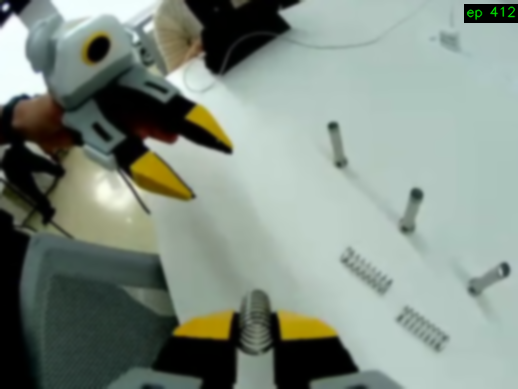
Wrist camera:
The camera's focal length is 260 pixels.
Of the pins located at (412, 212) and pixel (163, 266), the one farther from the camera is pixel (163, 266).
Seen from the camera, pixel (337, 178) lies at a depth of 266 millimetres.
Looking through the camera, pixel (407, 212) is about 181 millimetres away.
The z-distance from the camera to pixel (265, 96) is 396 millimetres.
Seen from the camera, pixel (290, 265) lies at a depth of 235 millimetres.
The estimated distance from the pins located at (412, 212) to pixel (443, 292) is 80 millimetres.
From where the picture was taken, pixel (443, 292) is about 164 millimetres away.
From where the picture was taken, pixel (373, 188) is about 243 millimetres away.
